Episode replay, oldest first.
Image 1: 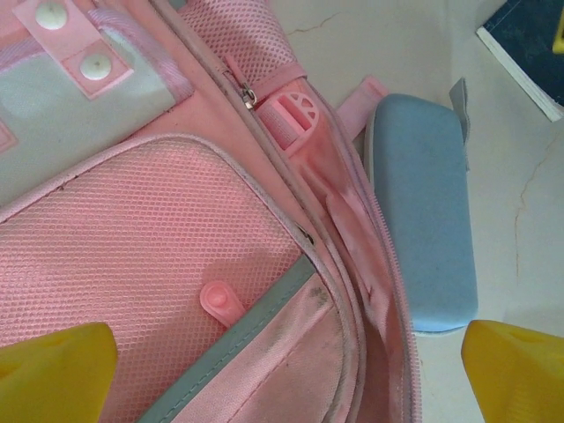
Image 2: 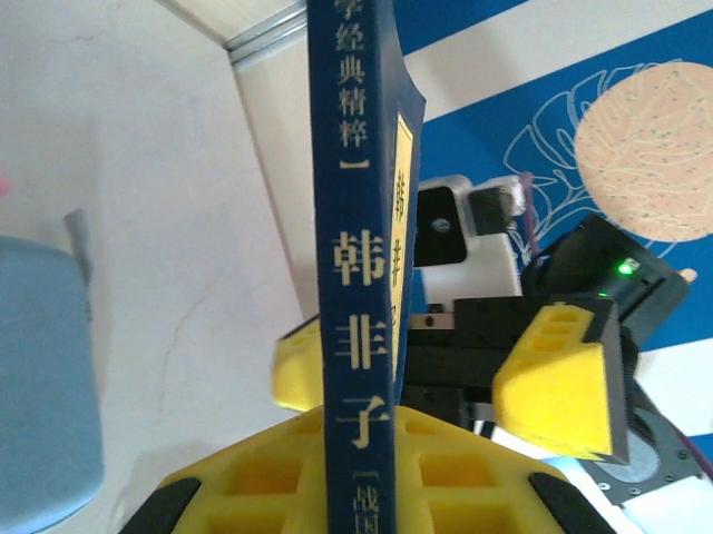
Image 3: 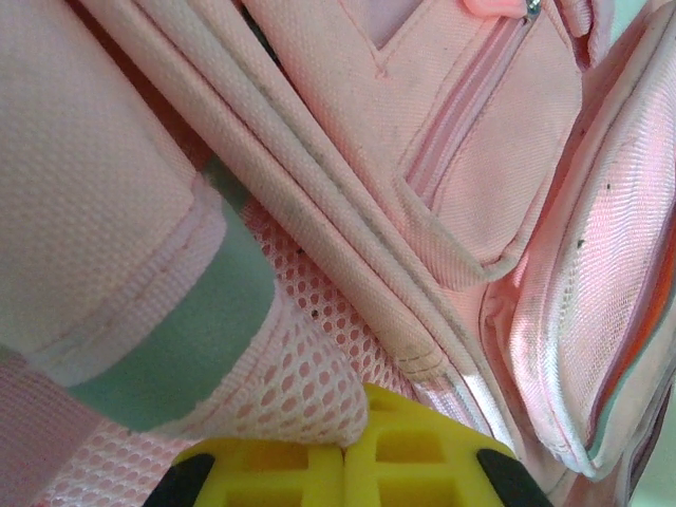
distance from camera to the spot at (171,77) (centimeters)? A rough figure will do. 6
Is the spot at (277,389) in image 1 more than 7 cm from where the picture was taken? Yes.
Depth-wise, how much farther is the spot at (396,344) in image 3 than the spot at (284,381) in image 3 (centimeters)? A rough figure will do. 4
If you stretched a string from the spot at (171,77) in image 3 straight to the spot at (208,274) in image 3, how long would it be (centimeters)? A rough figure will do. 3
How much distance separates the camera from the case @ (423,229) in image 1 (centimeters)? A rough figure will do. 23
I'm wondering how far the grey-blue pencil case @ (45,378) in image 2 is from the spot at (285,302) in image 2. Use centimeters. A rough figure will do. 39
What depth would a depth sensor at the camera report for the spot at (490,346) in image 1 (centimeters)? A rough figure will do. 8
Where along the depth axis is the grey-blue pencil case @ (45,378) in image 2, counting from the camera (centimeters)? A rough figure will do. 26
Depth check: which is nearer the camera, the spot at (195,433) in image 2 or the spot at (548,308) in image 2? spot at (548,308) in image 2
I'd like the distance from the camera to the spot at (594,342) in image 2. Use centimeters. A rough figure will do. 14
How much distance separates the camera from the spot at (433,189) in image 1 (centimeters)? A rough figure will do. 24
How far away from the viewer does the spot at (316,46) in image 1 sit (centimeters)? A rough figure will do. 29
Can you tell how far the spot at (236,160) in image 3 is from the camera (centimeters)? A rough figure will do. 7
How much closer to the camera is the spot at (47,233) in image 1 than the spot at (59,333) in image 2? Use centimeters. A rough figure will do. 14
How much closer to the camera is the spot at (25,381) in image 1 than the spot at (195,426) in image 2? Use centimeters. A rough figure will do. 35
